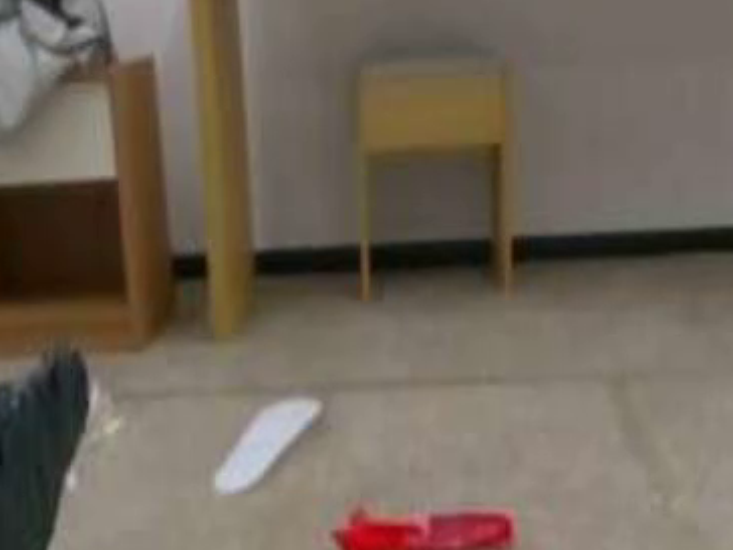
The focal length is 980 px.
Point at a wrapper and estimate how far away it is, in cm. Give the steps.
Pixel: (425, 536)
Edges: (335, 539), (514, 539)
Size in the image = 514 - 335 = 179 px
Real size ≈ 23.0 cm
Depth = focal length × real size / size in the image = 980 × 23.0 / 179 = 125.9 cm
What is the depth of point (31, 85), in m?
1.890
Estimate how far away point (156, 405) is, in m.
1.770
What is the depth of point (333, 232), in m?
2.471
